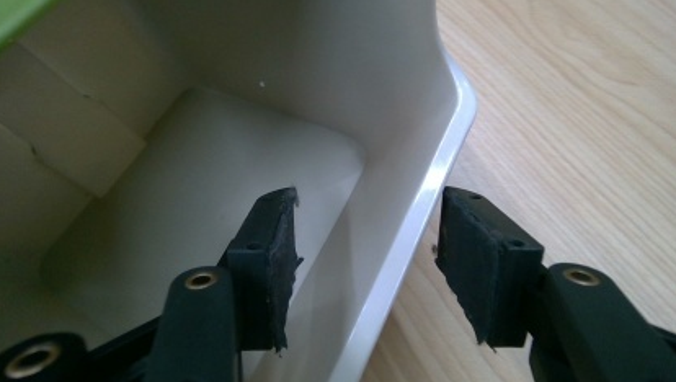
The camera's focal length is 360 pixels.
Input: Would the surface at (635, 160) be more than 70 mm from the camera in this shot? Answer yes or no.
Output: yes
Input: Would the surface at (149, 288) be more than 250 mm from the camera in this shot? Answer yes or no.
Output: no
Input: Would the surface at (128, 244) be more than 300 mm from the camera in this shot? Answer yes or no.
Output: no
